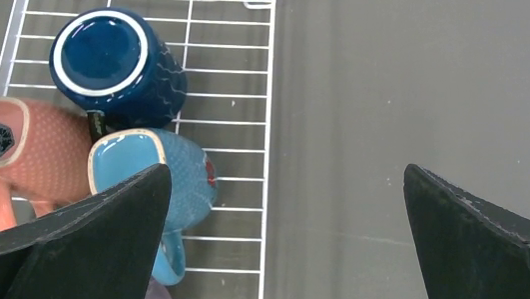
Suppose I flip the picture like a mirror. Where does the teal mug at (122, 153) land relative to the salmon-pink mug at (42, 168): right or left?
left
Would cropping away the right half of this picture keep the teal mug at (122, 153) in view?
yes
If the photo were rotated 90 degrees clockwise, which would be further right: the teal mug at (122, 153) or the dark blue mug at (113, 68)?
the dark blue mug
